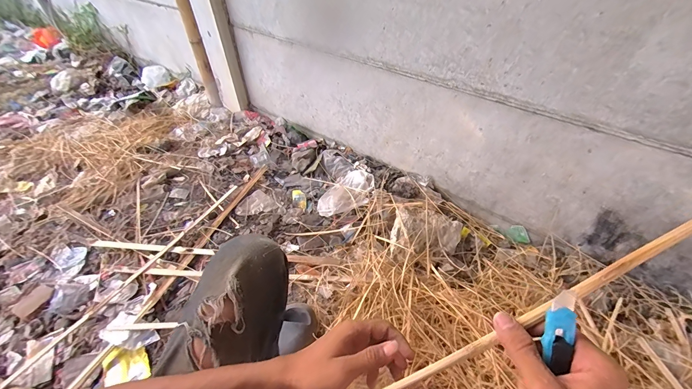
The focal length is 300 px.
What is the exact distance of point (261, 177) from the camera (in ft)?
4.13

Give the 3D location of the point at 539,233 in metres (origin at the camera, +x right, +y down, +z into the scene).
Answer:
(0.629, 0.128, 0.960)

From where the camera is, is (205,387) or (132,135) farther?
(132,135)

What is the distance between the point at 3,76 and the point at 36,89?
0.31 m

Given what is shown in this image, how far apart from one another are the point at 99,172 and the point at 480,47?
1434 millimetres

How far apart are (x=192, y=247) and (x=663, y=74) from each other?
4.280 feet

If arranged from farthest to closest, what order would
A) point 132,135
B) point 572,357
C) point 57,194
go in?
point 132,135 > point 57,194 > point 572,357

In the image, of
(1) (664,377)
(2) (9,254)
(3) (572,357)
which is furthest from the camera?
(2) (9,254)

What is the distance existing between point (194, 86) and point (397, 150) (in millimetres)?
1329

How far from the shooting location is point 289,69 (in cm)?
125.1

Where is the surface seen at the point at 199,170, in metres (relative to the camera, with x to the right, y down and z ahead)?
(-0.632, -0.105, 1.269)

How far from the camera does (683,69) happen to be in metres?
0.57

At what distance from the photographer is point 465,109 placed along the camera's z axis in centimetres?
88.8

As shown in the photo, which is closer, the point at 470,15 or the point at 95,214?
the point at 470,15

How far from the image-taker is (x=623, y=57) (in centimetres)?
61.3

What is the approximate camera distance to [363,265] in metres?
0.92

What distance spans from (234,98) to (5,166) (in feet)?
3.19

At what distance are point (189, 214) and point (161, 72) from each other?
1.21 metres

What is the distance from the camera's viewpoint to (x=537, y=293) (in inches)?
33.02

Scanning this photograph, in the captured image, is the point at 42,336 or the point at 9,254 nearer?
the point at 42,336

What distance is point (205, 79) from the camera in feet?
5.29

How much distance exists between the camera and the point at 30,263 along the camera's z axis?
948 mm

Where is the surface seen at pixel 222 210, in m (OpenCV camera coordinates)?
(-0.463, 0.061, 1.112)
